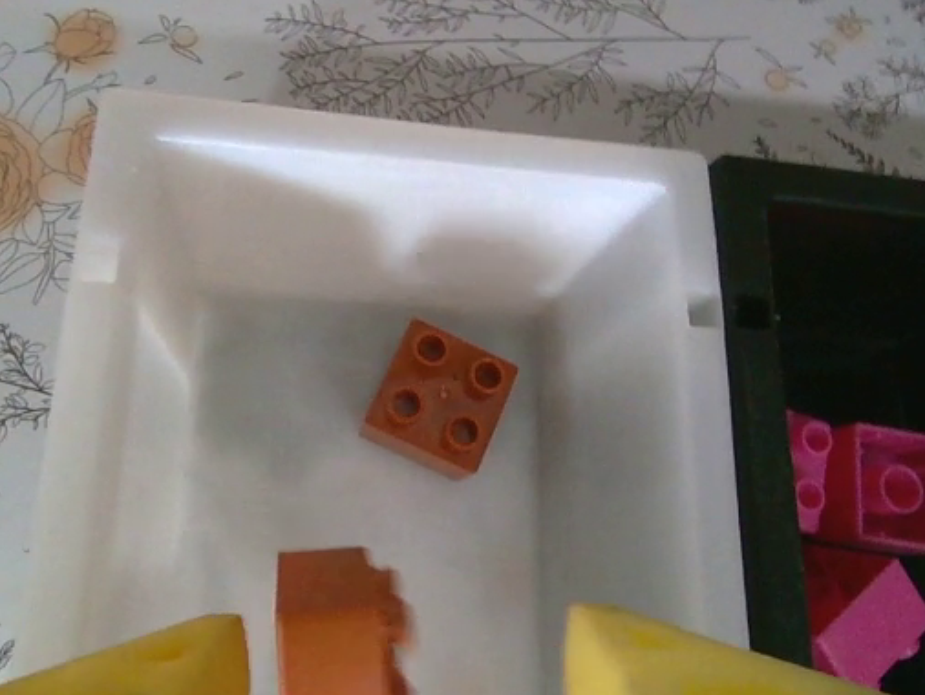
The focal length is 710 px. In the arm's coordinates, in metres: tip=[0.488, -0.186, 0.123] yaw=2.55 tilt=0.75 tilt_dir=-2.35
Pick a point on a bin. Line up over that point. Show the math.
Bin: pixel (123, 401)
Spot straight below the gripper: (342, 620)
Gap right in the picture ≈ -0.044 m
Gap up in the picture ≈ 0.039 m
Picture right, in the arm's axes = (cos(yaw), sin(yaw)) = (cos(2.55), sin(2.55)) = (-0.830, 0.558)
Picture up, in the arm's axes = (-sin(yaw), cos(yaw)) = (-0.558, -0.830)
Move = gap right * picture right + gap up * picture up = -0.044 * (-0.830, 0.558) + 0.039 * (-0.558, -0.830) = (0.015, -0.057) m
Target = tip + move = (0.488, -0.186) + (0.015, -0.057) = (0.503, -0.243) m
Length of the move = sqrt(0.015^2 + (-0.057)^2) = 0.059 m
Lined up to begin with (within 0.02 m)? 0.059 >= 0.02, so no
